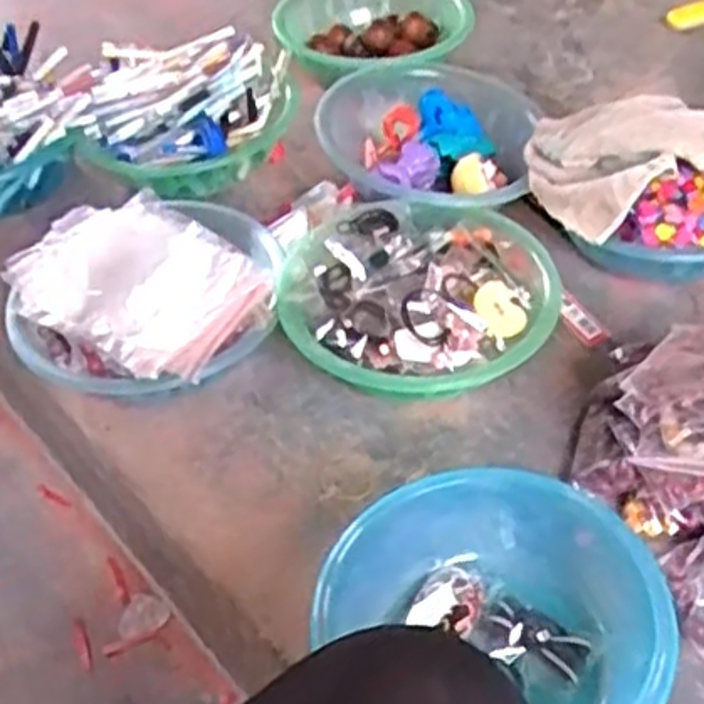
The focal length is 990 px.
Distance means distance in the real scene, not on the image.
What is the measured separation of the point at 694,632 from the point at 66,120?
0.76m

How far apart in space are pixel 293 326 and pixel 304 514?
0.529 ft

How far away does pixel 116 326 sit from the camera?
80.3 centimetres

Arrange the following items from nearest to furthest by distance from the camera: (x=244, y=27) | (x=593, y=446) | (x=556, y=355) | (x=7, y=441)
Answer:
(x=593, y=446)
(x=556, y=355)
(x=7, y=441)
(x=244, y=27)

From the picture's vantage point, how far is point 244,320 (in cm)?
82.3

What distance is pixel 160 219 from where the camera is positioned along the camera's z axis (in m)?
0.89

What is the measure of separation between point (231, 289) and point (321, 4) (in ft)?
1.60

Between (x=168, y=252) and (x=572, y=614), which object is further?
(x=168, y=252)

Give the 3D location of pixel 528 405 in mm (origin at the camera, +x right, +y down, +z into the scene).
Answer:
(148, 45, 827)

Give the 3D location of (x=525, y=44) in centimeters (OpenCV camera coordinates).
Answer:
(20.8, -36.9, 118.9)

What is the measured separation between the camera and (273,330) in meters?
0.84

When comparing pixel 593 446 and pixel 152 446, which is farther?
pixel 152 446

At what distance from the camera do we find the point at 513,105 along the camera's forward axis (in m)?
1.04

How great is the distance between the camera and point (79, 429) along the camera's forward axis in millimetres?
881

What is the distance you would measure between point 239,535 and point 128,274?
241 mm

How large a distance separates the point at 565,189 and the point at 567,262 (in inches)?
2.90

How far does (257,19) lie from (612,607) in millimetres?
993

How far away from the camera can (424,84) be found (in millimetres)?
1017

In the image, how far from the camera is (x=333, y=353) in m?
0.82

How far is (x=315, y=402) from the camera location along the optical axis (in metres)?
0.85

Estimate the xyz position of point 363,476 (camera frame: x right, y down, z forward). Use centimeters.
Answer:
(1.0, 10.0, 79.7)

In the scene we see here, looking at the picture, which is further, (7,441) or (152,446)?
(7,441)

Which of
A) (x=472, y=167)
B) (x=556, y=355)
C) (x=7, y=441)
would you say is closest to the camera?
(x=556, y=355)
